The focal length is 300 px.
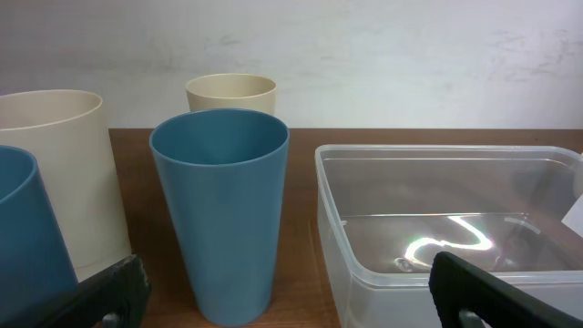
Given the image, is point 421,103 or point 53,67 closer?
point 53,67

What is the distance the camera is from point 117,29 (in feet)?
1.691

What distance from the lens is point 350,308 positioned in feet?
0.742

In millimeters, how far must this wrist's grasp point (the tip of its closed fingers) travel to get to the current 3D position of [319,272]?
228

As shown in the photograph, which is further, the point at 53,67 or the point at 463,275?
the point at 53,67

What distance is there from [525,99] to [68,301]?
855 millimetres

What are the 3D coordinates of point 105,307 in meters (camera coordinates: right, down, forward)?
(-0.047, 0.036, 0.074)

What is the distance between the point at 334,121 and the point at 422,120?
0.665ft

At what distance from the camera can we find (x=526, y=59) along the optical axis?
62.0 centimetres

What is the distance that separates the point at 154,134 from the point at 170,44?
42.1cm

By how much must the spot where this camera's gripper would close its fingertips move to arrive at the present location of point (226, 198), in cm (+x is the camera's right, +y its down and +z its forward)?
(-3.8, -1.4, 7.9)

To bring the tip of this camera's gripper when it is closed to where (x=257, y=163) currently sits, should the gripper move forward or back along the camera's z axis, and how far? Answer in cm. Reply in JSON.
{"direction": "forward", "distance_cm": 7.3}

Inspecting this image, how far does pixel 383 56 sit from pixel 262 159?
19.98 inches

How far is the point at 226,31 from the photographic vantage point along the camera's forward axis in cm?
53.5

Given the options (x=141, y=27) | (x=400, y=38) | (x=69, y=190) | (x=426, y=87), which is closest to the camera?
(x=69, y=190)

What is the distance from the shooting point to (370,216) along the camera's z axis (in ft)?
1.270

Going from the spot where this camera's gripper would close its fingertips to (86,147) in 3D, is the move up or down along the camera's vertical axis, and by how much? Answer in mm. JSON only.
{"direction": "up", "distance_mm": 47}

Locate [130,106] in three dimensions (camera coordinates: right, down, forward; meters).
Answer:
(-0.321, -0.116, 0.583)

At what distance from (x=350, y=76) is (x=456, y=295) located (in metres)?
0.564

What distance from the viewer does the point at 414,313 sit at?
0.701 ft

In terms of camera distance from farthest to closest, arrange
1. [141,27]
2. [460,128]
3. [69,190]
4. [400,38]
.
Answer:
[460,128] > [400,38] > [141,27] > [69,190]

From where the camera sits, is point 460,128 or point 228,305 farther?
point 460,128

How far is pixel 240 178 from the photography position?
169 mm

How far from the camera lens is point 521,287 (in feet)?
0.651

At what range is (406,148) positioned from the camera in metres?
0.345

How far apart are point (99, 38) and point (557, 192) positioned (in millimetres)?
738

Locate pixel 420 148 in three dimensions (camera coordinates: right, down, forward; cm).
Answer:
(14.9, -1.8, 34.4)
